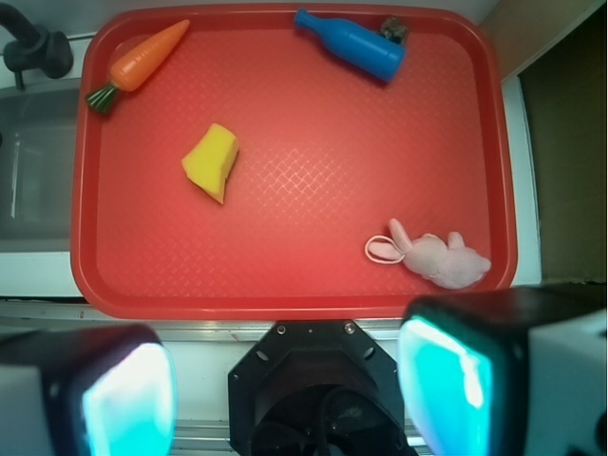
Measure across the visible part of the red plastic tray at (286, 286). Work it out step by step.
Physical size ≈ 41.4 cm
Opposite edges: (75, 161), (508, 161)
Apparent size = 508 - 75 = 433 px
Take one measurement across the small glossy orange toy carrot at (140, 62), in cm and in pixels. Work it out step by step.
Physical size ≈ 12.7 cm
Opposite edges: (88, 105), (189, 24)
Apparent size = √((189 - 88)² + (105 - 24)²) = 129 px
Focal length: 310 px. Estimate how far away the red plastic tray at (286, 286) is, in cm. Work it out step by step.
Depth = focal length · physical size / apparent size = 310 · 41.4 / 433 = 29.6 cm
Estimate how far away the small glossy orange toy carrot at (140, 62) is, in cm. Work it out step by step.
Depth = focal length · physical size / apparent size = 310 · 12.7 / 129 = 30.5 cm
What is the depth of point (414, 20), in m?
0.307
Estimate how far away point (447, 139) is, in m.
0.306
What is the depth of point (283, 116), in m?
0.304
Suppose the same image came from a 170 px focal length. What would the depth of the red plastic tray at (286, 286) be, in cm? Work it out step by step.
Depth = focal length · physical size / apparent size = 170 · 41.4 / 433 = 16.3 cm
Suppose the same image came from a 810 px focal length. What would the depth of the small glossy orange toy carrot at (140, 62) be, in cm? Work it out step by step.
Depth = focal length · physical size / apparent size = 810 · 12.7 / 129 = 79.7 cm
